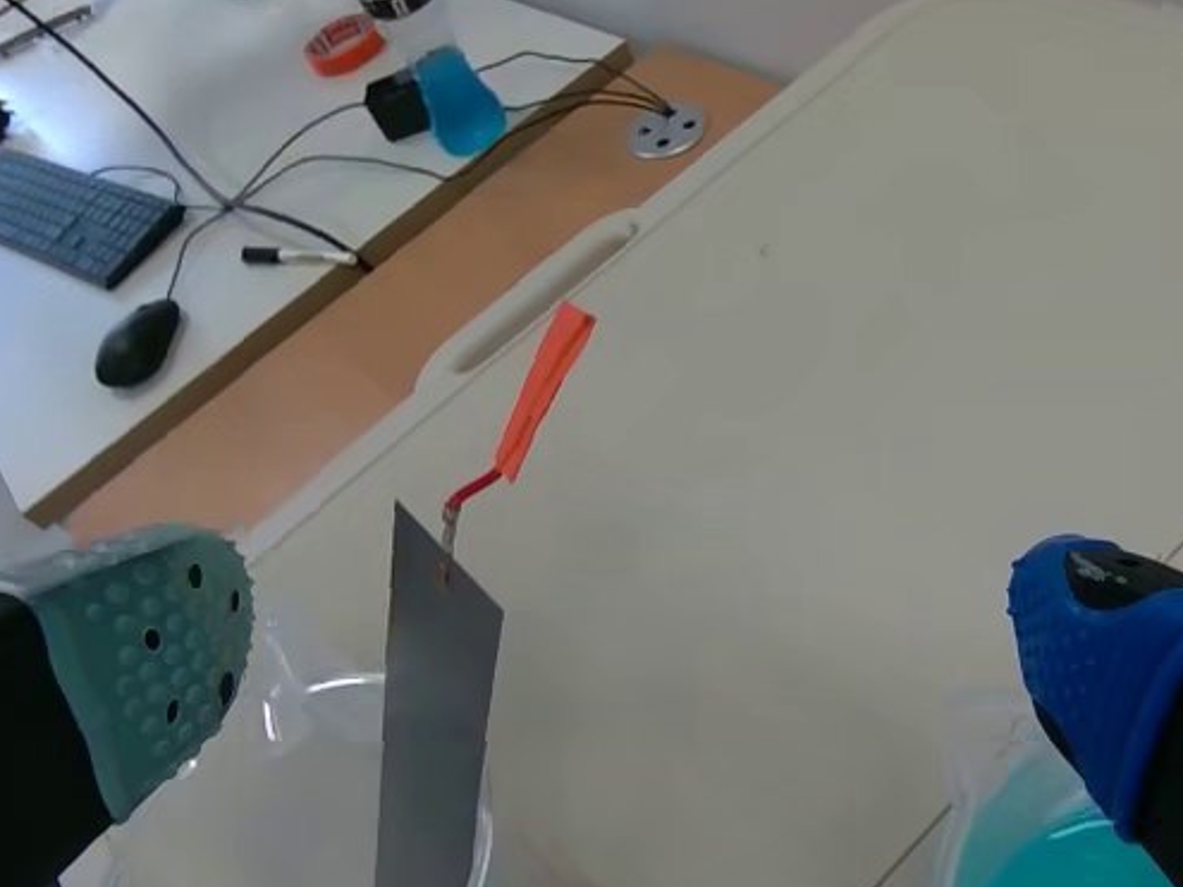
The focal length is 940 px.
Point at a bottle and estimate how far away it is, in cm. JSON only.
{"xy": [481, 113], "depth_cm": 86.0}
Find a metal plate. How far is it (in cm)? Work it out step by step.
Pixel: (658, 137)
Edges: (630, 145), (704, 116)
Size in pixels = √((704 − 630)² + (145 − 116)²) = 79 px
Real size ≈ 6.9 cm
Distance = focal length × real size ÷ size in pixels = 940 × 6.9 ÷ 79 = 82.1 cm
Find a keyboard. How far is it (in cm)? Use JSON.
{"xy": [84, 225], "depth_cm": 96.9}
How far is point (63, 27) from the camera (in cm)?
133.0
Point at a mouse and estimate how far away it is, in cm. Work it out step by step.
Pixel: (137, 347)
Edges: (101, 383), (177, 307)
Size in pixels = √((177 − 101)² + (383 − 307)²) = 107 px
Real size ≈ 9.5 cm
Distance = focal length × real size ÷ size in pixels = 940 × 9.5 ÷ 107 = 83.5 cm
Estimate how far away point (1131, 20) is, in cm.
40.1
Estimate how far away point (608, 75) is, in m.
0.895
